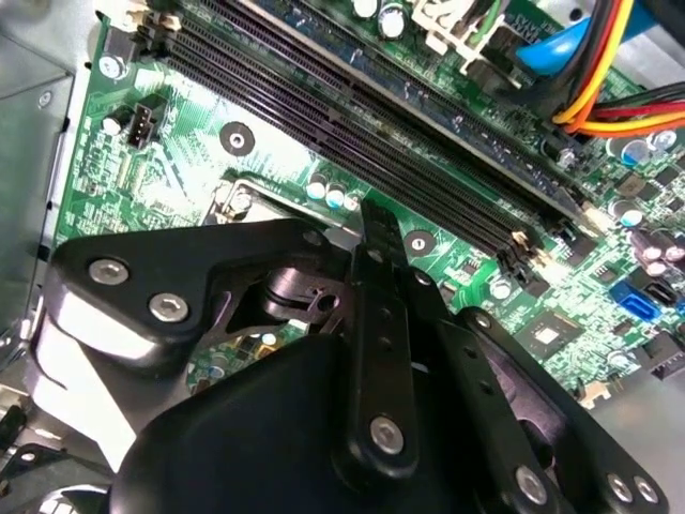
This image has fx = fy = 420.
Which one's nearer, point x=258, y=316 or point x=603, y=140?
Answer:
Point x=258, y=316.
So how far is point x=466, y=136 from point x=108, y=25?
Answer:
110 mm.
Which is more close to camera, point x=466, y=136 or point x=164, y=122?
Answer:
Point x=466, y=136.
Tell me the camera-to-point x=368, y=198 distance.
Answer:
151 mm.
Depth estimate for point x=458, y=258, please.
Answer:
161 mm.
